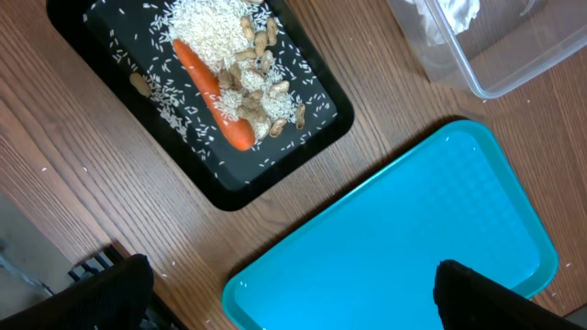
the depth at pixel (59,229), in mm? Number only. 365
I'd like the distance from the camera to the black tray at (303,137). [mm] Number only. 356
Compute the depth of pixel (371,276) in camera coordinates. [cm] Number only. 41.9
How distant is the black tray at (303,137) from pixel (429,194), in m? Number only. 0.186
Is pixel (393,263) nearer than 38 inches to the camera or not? yes
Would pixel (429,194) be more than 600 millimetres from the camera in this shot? no
